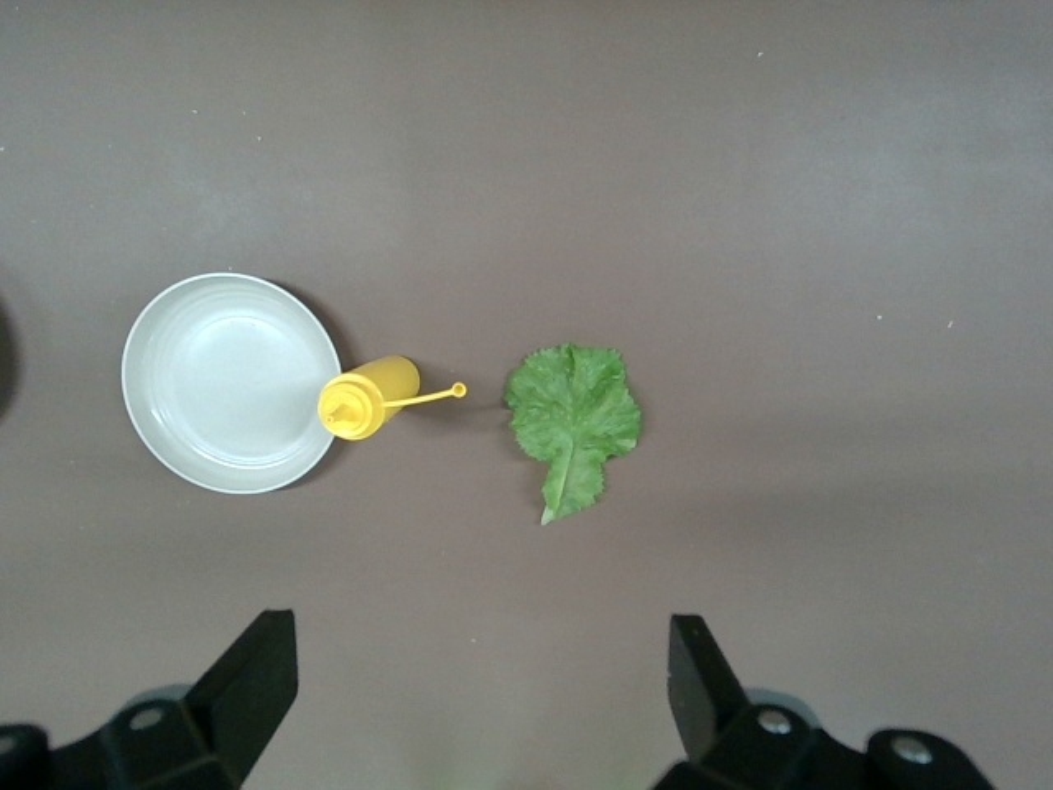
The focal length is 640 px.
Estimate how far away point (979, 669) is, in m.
0.63
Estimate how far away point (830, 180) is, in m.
0.55
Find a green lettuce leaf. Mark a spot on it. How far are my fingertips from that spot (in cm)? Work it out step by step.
Where the fingertips would meet: pixel (488, 629), depth ≈ 16.4 cm
Green lettuce leaf: pixel (576, 412), depth ≈ 57.2 cm
Forward = object depth - fingertip depth = 57.2 - 16.4 = 40.8 cm
Right of the fingertips ≈ 5.2 cm
Down from the fingertips ≈ -4.7 cm
Straight-line distance = √(forward² + right² + down²) = √(40.8² + 5.2² + (-4.7)²) = 41.4 cm
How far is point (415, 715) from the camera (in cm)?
64.5
